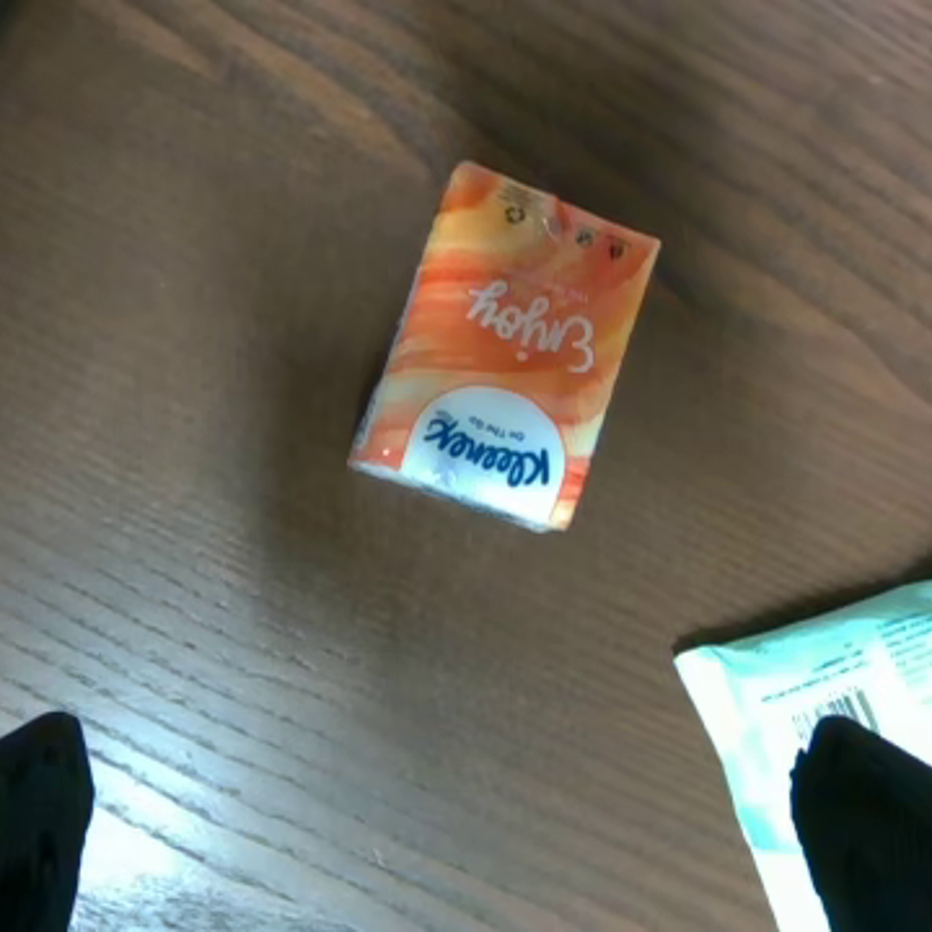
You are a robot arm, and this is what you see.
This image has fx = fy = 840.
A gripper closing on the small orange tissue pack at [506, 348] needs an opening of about 51 mm.
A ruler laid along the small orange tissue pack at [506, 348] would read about 75 mm.
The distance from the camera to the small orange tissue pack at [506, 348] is 192 mm.
